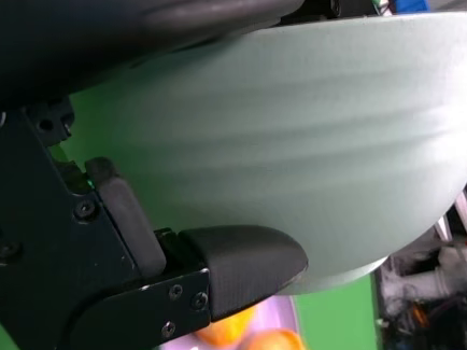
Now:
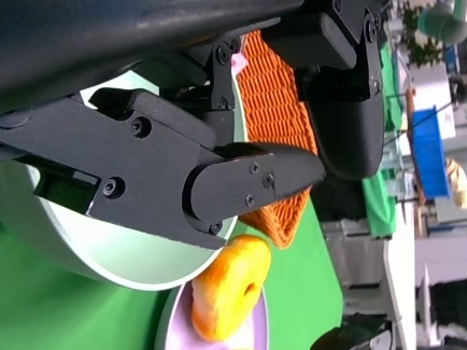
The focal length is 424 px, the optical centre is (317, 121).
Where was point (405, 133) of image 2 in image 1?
[387, 8]
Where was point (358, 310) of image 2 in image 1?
hidden
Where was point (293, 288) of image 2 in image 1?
hidden
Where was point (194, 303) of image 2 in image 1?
hidden
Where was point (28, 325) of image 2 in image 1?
out of view
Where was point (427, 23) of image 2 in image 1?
out of view
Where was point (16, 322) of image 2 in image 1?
out of view
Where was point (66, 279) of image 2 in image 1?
out of view
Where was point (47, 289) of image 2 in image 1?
out of view
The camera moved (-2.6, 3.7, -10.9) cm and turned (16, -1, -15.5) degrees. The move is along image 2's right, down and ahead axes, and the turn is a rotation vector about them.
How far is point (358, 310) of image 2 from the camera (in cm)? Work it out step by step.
In image 1: hidden, so can't triangulate
Depth by eye ≈ 148.8 cm
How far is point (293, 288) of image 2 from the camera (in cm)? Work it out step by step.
In image 1: hidden, so can't triangulate
Depth by eye ≈ 66.9 cm
